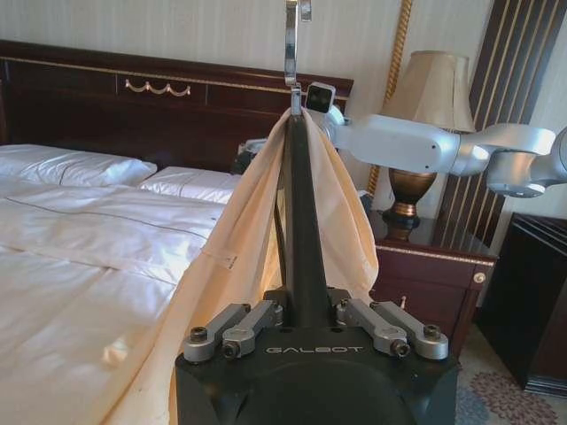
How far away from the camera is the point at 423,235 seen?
1519 millimetres

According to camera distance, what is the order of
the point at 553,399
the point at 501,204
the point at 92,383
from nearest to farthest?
1. the point at 92,383
2. the point at 553,399
3. the point at 501,204

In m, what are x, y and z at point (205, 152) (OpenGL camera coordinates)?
(-0.425, 0.346, -1.866)

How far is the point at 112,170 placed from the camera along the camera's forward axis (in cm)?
161.4

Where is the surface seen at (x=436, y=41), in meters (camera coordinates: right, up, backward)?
(0.709, 0.830, -1.628)

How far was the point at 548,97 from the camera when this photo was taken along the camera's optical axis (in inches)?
64.15

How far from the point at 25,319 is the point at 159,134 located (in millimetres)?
1383

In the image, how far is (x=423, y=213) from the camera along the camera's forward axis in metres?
1.852

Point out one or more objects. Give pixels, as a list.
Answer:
- clothes (232, 266)

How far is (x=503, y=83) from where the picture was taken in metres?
1.619

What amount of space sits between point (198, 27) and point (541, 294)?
79.79 inches

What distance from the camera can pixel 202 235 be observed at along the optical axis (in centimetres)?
100.5

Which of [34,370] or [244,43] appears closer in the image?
[34,370]

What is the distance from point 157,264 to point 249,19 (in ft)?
4.515

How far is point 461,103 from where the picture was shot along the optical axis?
1.392 metres

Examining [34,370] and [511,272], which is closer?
[34,370]

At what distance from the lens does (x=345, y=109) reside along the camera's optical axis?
69.09 inches

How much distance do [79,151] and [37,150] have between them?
0.186 metres
